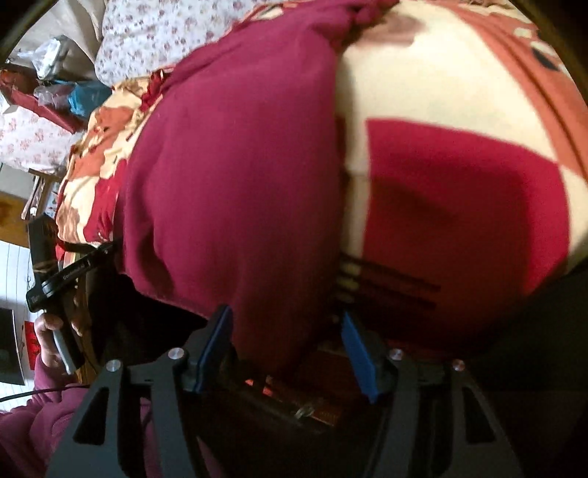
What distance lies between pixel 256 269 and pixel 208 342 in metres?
0.06

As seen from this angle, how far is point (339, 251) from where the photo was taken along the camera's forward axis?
0.12 m

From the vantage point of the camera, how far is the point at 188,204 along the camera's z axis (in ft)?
0.51

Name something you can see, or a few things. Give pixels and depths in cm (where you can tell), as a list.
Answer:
- blanket [459,184]: 8.0 cm
- maroon sleeve [37,423]

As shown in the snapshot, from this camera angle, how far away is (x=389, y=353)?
0.245 ft

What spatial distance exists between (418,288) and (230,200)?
118mm

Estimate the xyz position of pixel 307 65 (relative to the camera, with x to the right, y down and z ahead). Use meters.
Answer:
(0.015, -0.121, 0.110)

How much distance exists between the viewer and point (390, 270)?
109mm

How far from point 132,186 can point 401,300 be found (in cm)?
26.8

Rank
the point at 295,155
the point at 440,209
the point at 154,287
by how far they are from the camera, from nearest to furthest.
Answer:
the point at 440,209 → the point at 295,155 → the point at 154,287

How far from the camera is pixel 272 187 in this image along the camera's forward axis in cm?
12.0

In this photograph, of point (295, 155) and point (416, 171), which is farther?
point (295, 155)

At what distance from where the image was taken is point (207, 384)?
0.226 feet

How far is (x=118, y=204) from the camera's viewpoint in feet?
0.93

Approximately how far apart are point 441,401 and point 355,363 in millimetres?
44

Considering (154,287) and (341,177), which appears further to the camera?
(154,287)

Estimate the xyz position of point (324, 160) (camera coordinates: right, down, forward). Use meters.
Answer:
(0.021, -0.048, 0.110)

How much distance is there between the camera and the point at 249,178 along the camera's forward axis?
126 millimetres
